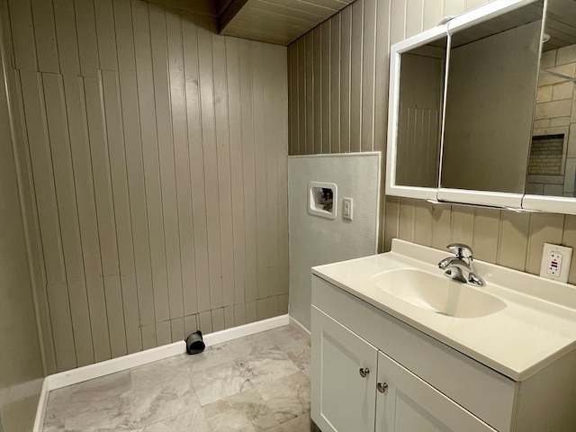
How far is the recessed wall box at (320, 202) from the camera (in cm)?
209.6
